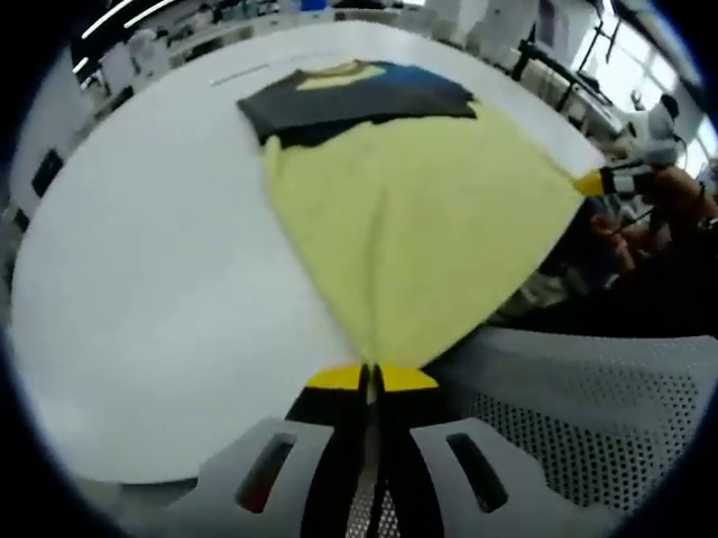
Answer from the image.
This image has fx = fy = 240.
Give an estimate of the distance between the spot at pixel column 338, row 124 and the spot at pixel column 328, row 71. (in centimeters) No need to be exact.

around 19 centimeters

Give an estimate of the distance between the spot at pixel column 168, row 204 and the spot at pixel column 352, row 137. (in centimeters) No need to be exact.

around 20 centimeters

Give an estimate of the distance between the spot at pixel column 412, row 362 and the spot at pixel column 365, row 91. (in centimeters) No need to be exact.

around 32 centimeters

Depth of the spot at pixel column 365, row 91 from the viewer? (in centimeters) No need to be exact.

around 26 centimeters

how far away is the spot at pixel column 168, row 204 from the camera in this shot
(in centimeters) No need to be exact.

around 17 centimeters

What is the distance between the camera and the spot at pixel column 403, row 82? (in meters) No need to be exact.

around 0.29 meters

